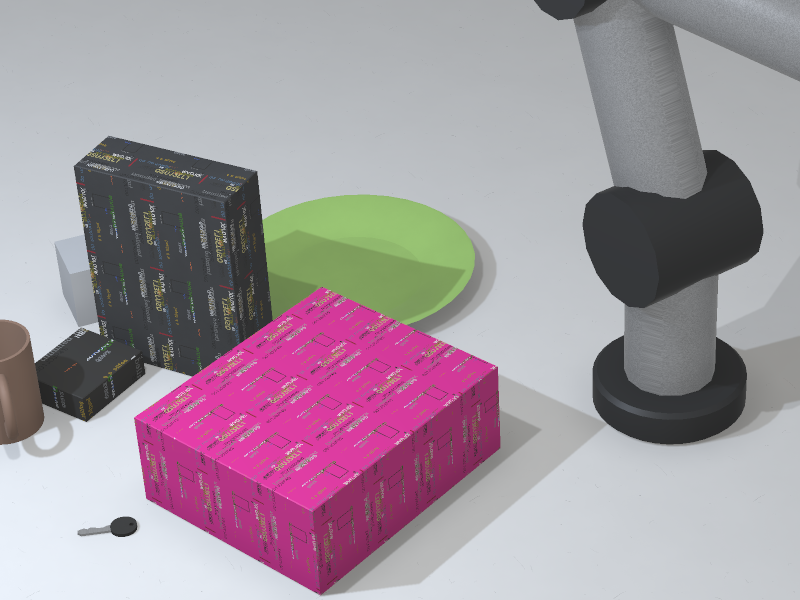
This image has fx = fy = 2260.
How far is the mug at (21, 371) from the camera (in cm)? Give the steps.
True size ≈ 10.5 cm
Opposite edges: (21, 440), (22, 325)
Size in pixels = sqrt((22 - 21)^2 + (440 - 325)^2) = 115 px
Distance = focal length * true size / size in pixels = 2260 * 10.5 / 115 = 206.3 cm
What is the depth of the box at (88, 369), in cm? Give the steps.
True size ≈ 9.2 cm
Opposite edges: (46, 404), (121, 343)
Size in pixels = sqrt((121 - 46)^2 + (404 - 343)^2) = 97 px
Distance = focal length * true size / size in pixels = 2260 * 9.2 / 97 = 214.4 cm
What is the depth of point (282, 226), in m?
2.301
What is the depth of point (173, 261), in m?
2.053
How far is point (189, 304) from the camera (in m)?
2.074
